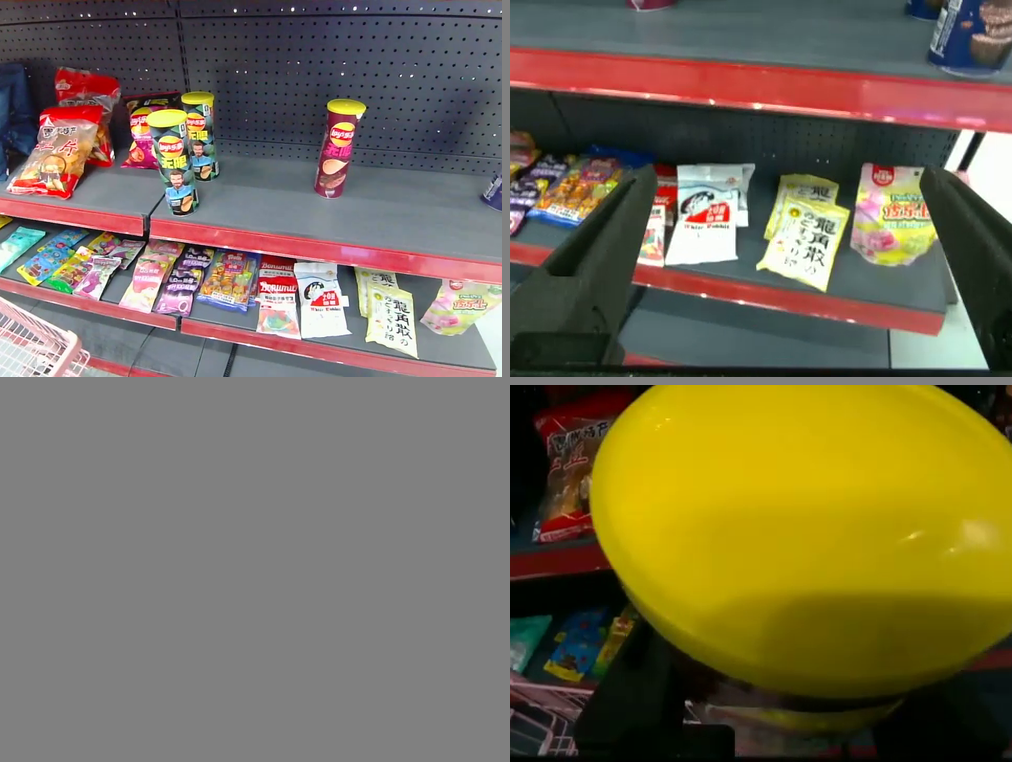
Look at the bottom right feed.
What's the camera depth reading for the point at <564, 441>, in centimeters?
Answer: 56.6
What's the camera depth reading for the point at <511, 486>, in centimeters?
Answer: 66.3
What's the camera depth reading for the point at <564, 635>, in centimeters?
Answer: 90.3
